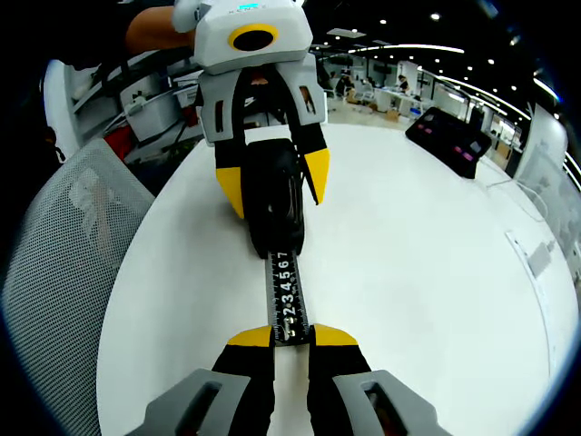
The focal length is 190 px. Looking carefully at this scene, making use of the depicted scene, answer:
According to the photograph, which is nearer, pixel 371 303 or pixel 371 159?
pixel 371 303

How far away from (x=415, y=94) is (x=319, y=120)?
5.319 meters

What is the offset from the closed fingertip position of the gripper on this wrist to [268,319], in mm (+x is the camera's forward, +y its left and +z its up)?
(6, 22, -3)

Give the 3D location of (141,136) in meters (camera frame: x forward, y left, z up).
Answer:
(0.878, 1.021, 0.644)

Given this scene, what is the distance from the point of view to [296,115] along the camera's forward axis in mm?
132

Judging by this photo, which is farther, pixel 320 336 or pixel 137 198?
pixel 137 198

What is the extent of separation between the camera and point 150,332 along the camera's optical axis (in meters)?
0.115

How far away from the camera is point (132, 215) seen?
23.1cm

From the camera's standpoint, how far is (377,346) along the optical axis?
0.361 ft

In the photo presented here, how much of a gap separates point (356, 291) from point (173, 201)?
0.879ft

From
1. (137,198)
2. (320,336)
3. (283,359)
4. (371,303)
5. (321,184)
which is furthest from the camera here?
(137,198)

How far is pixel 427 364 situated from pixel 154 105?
55.80 inches

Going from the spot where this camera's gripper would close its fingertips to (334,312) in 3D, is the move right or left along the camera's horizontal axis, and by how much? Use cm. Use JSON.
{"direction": "right", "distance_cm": 2.7}

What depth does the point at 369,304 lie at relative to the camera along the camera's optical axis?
0.436ft

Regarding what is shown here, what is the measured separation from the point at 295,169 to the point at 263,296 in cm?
10.2

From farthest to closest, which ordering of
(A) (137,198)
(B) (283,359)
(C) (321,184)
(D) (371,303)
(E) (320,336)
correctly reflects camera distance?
(A) (137,198) > (C) (321,184) > (D) (371,303) > (B) (283,359) > (E) (320,336)

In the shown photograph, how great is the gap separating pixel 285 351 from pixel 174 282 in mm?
118

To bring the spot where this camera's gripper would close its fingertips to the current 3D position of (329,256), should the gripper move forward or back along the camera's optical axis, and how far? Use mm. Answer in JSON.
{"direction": "forward", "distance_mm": 41}

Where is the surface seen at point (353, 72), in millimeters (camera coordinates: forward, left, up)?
(3393, -1533, 3999)

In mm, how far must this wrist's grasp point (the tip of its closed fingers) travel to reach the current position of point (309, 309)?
13

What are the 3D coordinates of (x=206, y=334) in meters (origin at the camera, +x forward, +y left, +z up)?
(0.122, 0.066, -0.079)

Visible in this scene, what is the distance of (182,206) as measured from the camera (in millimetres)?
236

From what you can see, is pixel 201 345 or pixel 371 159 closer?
pixel 201 345

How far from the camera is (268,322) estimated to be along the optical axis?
13.0 cm

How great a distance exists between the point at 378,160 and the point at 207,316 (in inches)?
12.82

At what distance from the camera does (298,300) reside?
0.131m

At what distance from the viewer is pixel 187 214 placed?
22.2cm
